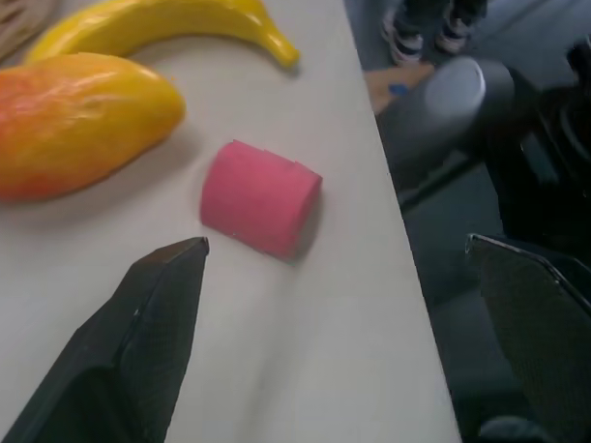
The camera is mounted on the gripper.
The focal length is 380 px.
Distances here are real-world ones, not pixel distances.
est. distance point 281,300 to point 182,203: 7.3 centimeters
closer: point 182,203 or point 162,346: point 162,346
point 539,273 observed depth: 7.4 centimeters
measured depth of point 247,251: 19.1 centimeters
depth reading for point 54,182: 16.4 centimeters
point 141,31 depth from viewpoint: 21.7 centimeters
